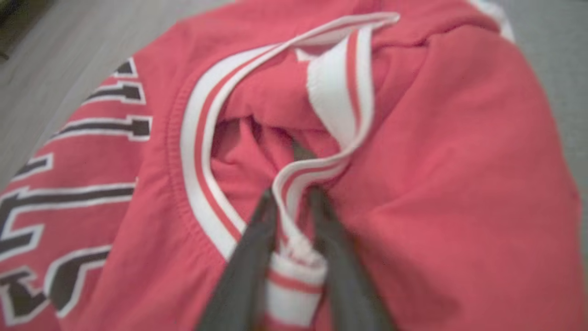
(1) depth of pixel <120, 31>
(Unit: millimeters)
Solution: Pixel <120, 31> is at a depth of 886 mm.
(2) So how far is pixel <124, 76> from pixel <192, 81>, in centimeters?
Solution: Pixel <192, 81> lies at a distance from pixel <124, 76> of about 5.1 cm.
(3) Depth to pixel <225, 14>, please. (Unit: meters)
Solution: Relative to the camera, pixel <225, 14> sits at a depth of 0.160 m.
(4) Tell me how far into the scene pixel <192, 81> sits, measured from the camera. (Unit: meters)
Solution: The distance between the lens and pixel <192, 81> is 0.128 m.
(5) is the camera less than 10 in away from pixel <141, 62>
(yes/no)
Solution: Yes
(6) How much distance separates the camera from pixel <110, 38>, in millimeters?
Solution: Along the camera's viewing axis, pixel <110, 38> is 878 mm out.
